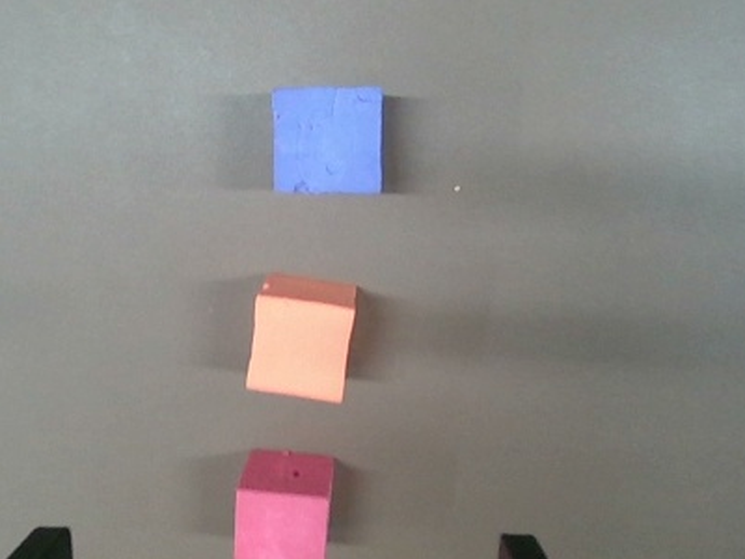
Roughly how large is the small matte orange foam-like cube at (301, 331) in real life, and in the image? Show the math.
True span ≈ 7.8 cm
Opposite edges: (292, 396), (309, 278)
Span in pixels = √((309 - 292)² + (396 - 278)²) = 119 px
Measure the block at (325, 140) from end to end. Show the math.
True span ≈ 6.0 cm
Opposite edges: (274, 140), (380, 140)
Span in pixels = 380 - 274 = 106 px
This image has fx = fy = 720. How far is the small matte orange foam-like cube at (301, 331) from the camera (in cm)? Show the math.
Depth = focal length · true span / span in pixels = 720 · 7.8 / 119 = 47.2 cm
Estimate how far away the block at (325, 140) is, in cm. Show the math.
Depth = focal length · true span / span in pixels = 720 · 6.0 / 106 = 40.8 cm
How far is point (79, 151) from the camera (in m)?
0.474
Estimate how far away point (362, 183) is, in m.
0.413
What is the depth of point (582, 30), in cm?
44.1
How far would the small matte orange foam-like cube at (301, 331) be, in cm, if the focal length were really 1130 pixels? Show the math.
Depth = focal length · true span / span in pixels = 1130 · 7.8 / 119 = 74.1 cm
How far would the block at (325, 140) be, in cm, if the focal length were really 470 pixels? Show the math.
Depth = focal length · true span / span in pixels = 470 · 6.0 / 106 = 26.6 cm
